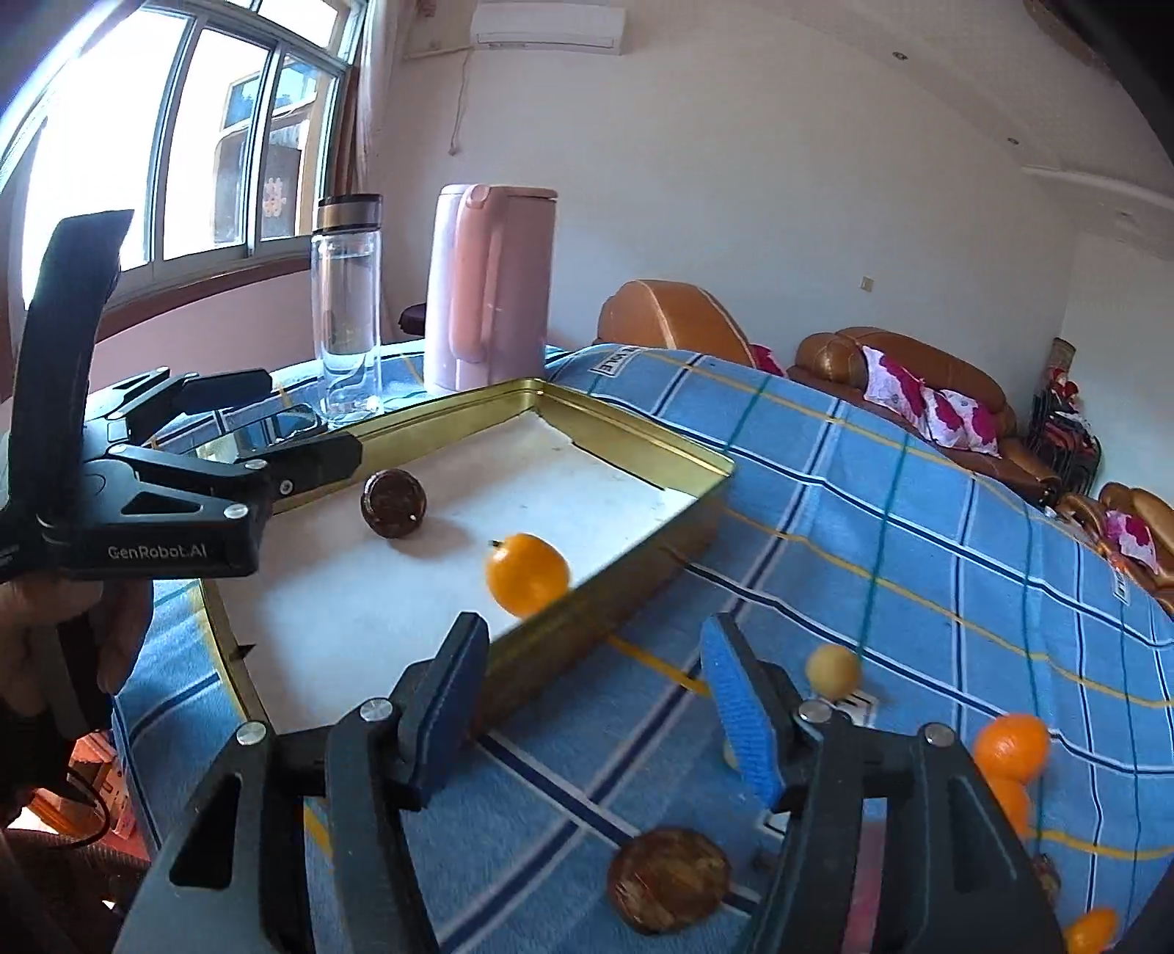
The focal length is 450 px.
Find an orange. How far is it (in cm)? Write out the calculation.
Location: (527, 574)
Edge pixels: (491, 593), (557, 550)
Apparent size = √((557 - 491)² + (593 - 550)²) = 79 px
Real size ≈ 3.7 cm
Distance from the camera = focal length · real size / apparent size = 450 · 3.7 / 79 = 21.1 cm
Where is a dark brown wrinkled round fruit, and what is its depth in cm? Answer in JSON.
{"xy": [393, 494], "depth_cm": 23.7}
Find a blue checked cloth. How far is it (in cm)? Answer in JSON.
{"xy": [850, 538], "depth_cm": 30.2}
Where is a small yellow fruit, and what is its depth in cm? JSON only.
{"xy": [833, 667], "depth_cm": 18.2}
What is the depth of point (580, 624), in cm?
18.1
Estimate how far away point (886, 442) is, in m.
0.35
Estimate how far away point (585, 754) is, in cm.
15.8
